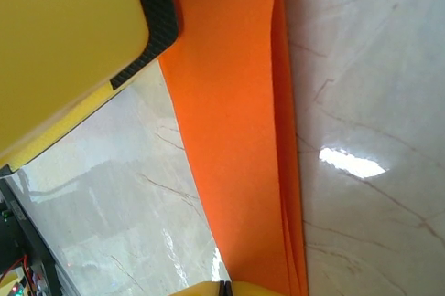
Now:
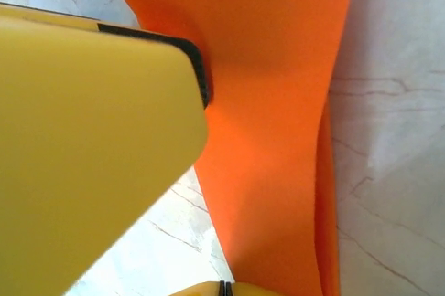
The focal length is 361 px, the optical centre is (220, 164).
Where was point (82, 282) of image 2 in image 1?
[83, 255]
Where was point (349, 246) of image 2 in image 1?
[315, 158]
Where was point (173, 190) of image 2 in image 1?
[158, 136]
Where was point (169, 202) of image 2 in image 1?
[155, 150]
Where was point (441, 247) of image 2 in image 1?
[398, 139]
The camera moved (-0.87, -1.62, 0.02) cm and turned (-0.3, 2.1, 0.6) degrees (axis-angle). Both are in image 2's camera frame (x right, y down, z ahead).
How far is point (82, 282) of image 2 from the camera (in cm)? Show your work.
Same point in image 1: (83, 255)
Lens distortion: small
Without the rotation = (83, 255) rotated by (0.3, -2.1, -0.6) degrees = (69, 256)
Disparity in y = 256 - 282 = -26 px
Pixels from centre = 256 - 164 = 92 px
Depth = (focal length × move down - pixels from centre × move ahead) / disparity = (361 × (-1.62) - 92 × 0.02) / (-26) = (-584.82 - 1.84) / (-26) = -586.66 / (-26) = 22.6 cm
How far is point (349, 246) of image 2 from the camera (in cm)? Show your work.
Same point in image 1: (315, 158)
Lens distortion: small
Without the rotation = (315, 158) rotated by (0.3, -2.1, -0.6) degrees = (301, 155)
Disparity in y = 155 - 246 = -91 px
Pixels from centre = 155 - 164 = -9 px
Depth = (focal length × move down - pixels from centre × move ahead) / disparity = (361 × (-1.62) - (-9) × 0.02) / (-91) = (-584.82 - (-0.18)) / (-91) = -584.64 / (-91) = 6.4 cm
